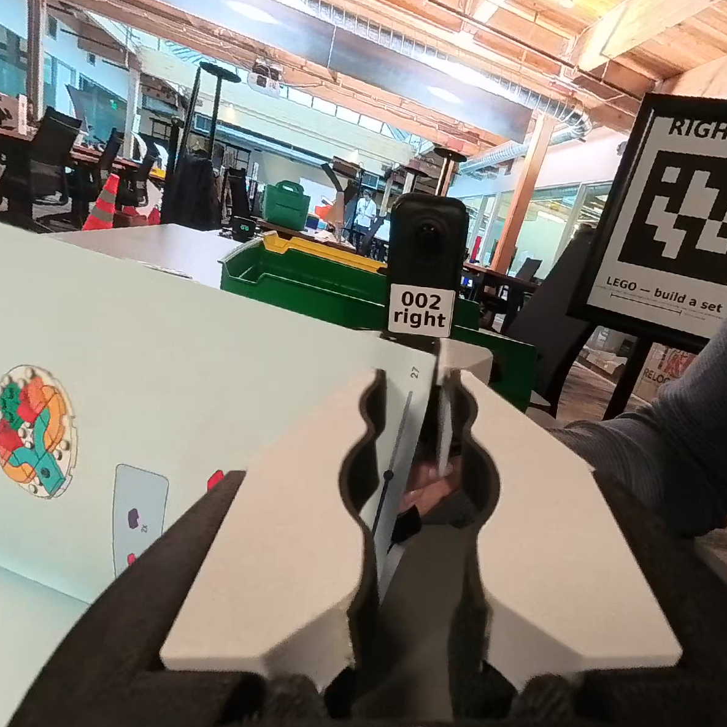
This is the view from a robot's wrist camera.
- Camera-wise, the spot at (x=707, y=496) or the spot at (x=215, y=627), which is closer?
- The spot at (x=215, y=627)
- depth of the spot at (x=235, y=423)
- 0.158 metres
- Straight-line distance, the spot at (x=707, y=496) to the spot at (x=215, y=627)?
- 0.402 metres
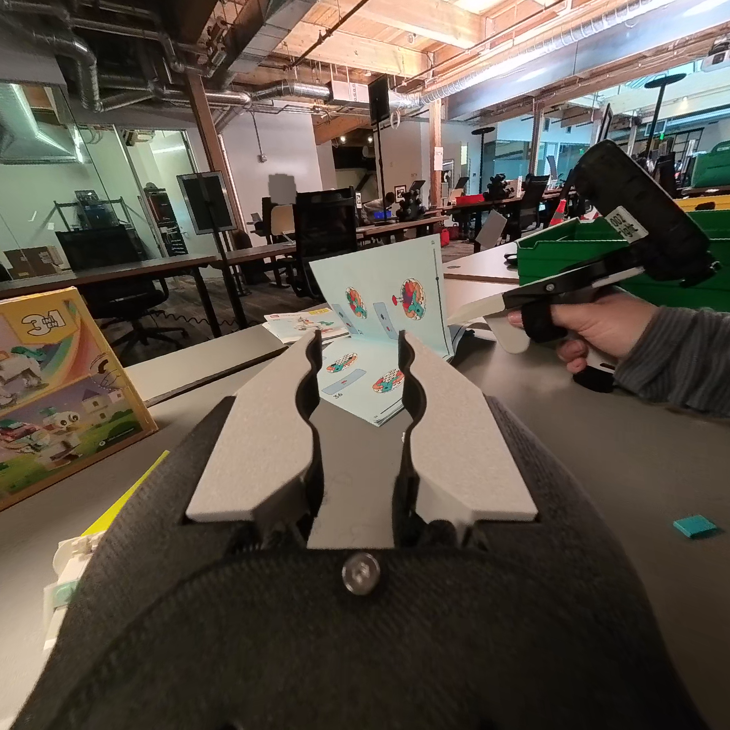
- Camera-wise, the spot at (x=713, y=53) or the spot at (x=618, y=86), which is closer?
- The spot at (x=713, y=53)
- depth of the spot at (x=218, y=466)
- 0.072 metres
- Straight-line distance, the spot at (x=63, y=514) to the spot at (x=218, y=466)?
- 0.251 metres
